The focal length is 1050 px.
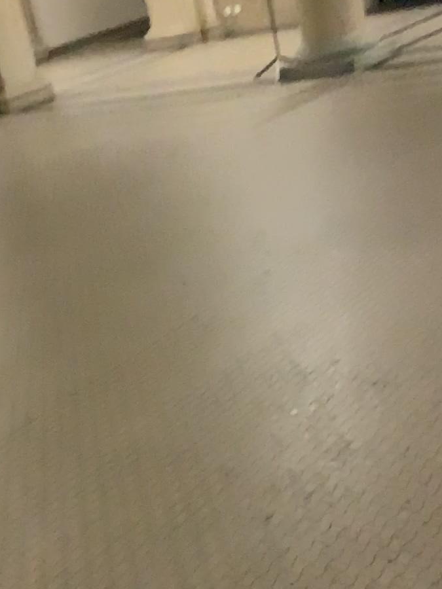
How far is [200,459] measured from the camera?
2.88 meters

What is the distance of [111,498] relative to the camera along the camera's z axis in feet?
9.04

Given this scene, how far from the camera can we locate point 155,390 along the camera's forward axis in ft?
11.1

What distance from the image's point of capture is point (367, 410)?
2.98 metres

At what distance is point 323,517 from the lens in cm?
247

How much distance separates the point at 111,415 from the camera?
129 inches

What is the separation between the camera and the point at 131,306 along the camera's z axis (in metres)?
4.25
